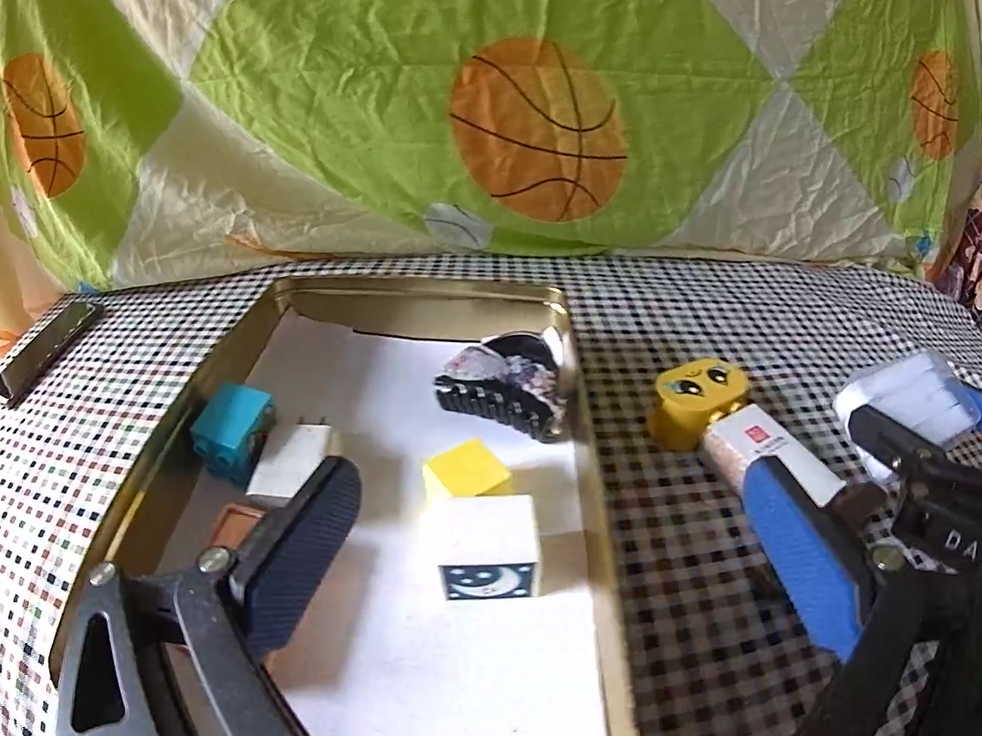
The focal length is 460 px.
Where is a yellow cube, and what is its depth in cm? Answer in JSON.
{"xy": [467, 467], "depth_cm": 19.0}
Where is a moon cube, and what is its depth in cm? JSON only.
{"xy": [489, 549], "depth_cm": 14.9}
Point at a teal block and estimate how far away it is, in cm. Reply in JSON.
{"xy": [233, 432], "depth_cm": 17.5}
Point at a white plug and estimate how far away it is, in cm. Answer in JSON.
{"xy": [292, 462], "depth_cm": 17.9}
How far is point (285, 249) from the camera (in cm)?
38.6
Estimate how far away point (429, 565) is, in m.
0.170
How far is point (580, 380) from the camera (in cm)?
21.3
